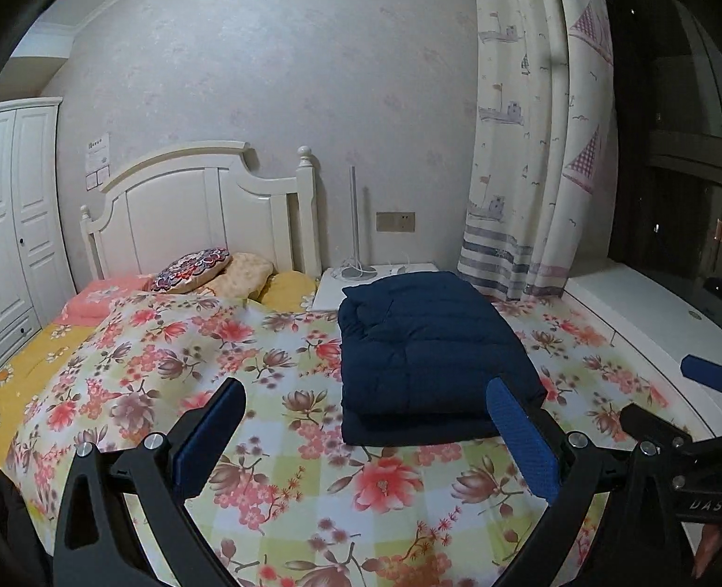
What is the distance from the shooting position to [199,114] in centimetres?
104.8

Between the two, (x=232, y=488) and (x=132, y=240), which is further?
(x=132, y=240)

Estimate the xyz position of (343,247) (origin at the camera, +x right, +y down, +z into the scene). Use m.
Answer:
(-0.082, -0.217, 1.350)

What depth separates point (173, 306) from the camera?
0.556 metres

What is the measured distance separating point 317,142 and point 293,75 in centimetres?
36.7

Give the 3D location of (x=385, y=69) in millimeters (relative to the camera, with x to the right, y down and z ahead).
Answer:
(105, -1006, 1011)

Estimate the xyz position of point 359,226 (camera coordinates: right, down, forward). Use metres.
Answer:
(-0.007, -0.310, 1.311)

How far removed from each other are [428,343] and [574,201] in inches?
21.58

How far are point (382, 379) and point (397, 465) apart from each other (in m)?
0.113

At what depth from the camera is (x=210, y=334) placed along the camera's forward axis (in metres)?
0.521

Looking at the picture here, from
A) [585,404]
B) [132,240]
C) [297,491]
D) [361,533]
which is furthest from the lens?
[132,240]

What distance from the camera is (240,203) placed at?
121.1cm

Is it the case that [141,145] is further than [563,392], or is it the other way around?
[141,145]

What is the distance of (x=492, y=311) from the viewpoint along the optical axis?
1.373 ft

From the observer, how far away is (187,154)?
1076mm

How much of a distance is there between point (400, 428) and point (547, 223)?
2.004ft

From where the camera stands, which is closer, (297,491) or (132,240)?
(297,491)

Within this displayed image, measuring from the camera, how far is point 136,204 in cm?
115.7

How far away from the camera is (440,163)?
1.199 metres

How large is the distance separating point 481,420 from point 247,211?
49.61 inches

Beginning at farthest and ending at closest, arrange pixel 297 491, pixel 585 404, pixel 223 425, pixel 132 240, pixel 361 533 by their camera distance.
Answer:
pixel 132 240
pixel 585 404
pixel 297 491
pixel 361 533
pixel 223 425

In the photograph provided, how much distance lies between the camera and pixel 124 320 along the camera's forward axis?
485 millimetres

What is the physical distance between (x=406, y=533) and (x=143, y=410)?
38.5cm
